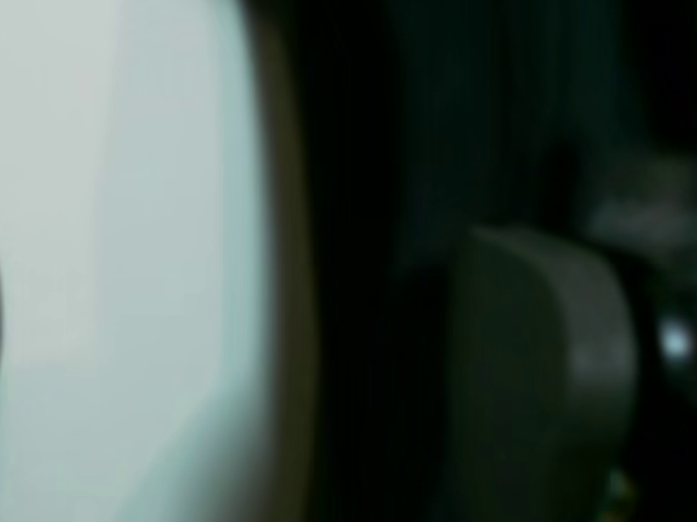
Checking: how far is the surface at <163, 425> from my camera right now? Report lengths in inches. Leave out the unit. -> 5.4
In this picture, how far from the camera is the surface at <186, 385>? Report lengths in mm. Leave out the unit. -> 140
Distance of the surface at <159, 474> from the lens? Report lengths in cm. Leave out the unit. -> 13.8
